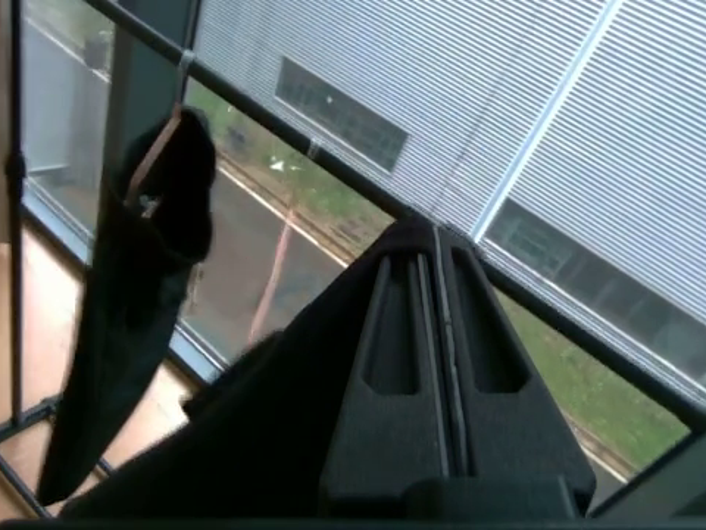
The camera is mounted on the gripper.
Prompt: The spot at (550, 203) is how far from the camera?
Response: 876 millimeters.

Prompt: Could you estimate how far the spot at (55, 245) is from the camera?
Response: 1848 millimeters.

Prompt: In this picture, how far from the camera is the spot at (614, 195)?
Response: 805 millimeters.

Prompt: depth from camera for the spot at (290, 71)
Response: 1140 millimeters.

